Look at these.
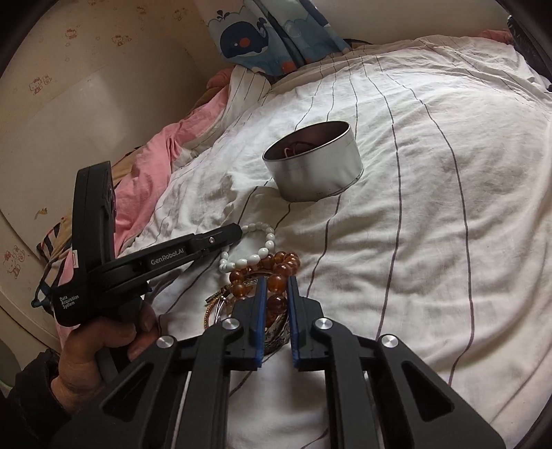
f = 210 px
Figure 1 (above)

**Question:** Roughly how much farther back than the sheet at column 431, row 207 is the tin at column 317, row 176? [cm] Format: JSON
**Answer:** {"value_cm": 5.9}

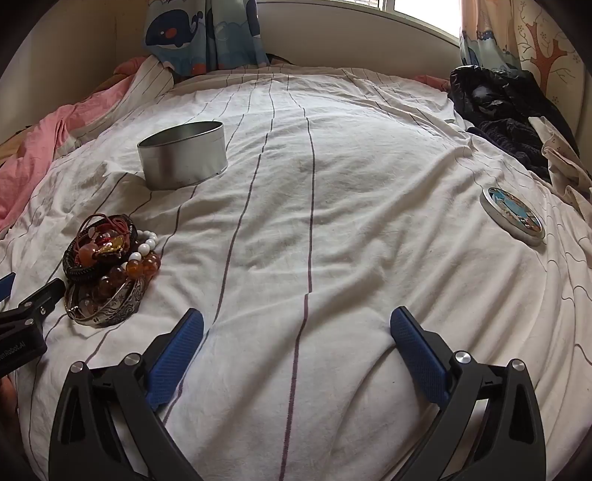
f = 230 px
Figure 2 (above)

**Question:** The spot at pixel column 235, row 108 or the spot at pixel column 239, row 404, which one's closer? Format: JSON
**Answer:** {"value": "spot at pixel column 239, row 404"}

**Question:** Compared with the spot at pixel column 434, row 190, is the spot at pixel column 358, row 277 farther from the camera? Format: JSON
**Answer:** {"value": false}

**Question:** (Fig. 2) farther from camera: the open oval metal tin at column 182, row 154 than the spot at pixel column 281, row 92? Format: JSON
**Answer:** {"value": false}

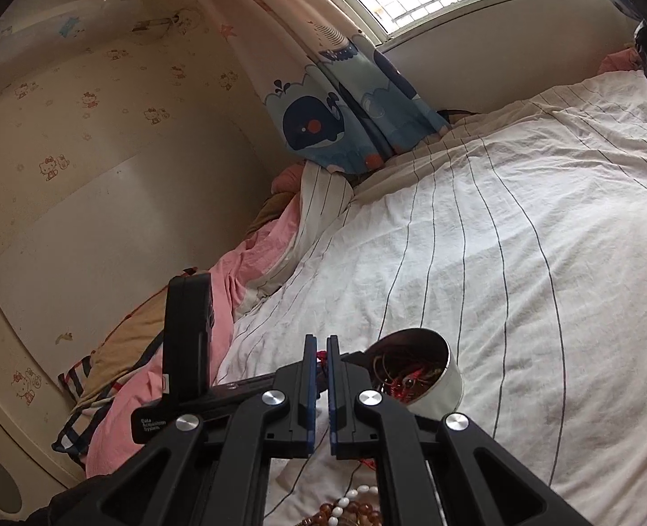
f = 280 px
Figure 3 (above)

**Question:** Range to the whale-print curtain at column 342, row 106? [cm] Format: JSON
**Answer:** {"value_cm": 82.7}

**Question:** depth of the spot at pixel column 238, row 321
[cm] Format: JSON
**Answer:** {"value_cm": 60.9}

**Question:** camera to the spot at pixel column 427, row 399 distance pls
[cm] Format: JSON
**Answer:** {"value_cm": 17.8}

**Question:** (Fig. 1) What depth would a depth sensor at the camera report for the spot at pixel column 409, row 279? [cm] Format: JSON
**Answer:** {"value_cm": 10.9}

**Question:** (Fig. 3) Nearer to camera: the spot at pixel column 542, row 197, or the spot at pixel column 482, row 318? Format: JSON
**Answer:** {"value": "spot at pixel column 482, row 318"}

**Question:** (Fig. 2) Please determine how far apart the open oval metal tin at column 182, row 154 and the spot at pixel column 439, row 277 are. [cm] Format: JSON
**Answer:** {"value_cm": 22.7}

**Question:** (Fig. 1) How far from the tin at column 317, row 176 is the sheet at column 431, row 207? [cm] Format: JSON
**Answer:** {"value_cm": 10.1}

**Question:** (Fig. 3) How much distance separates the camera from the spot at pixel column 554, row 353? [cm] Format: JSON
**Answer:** {"value_cm": 15.2}

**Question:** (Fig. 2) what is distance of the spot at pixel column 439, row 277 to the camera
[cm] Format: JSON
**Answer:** {"value_cm": 12.0}

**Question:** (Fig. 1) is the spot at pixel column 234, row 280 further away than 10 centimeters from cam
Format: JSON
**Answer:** {"value": true}

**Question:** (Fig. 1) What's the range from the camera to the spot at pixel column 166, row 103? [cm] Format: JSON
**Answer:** {"value_cm": 85.0}

